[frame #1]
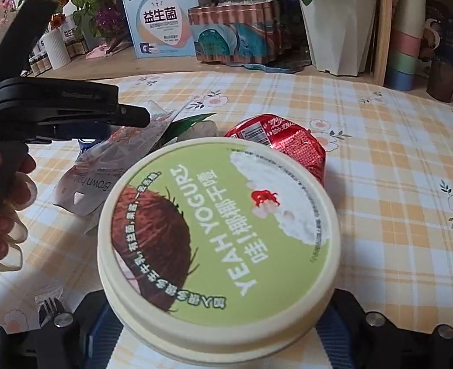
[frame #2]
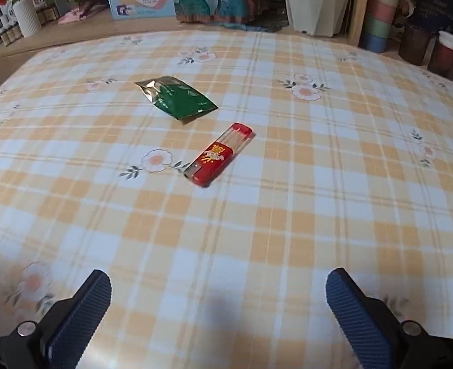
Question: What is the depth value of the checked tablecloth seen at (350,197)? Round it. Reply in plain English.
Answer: 9 in or so.

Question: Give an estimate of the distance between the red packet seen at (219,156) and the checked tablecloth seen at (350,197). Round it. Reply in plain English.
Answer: 5 in or so.

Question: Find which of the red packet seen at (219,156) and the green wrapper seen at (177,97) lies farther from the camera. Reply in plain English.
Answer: The green wrapper is farther.

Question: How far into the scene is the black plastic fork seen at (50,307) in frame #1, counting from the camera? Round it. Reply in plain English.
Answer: 7 in.

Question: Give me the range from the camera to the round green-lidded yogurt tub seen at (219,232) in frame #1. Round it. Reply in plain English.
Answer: It's 3 in away.

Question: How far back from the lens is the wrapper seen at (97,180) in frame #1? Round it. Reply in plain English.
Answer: 9 in or so.

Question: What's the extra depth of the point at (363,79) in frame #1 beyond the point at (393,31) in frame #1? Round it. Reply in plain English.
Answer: About 4 in.

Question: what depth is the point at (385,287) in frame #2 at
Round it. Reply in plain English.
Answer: I'd say 7 in.

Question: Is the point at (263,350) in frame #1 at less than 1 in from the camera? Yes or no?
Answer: No

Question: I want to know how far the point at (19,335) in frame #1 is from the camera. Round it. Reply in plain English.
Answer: The point at (19,335) in frame #1 sits about 2 in away.

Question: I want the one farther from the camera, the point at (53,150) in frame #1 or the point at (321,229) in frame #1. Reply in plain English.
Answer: Farther: the point at (53,150) in frame #1

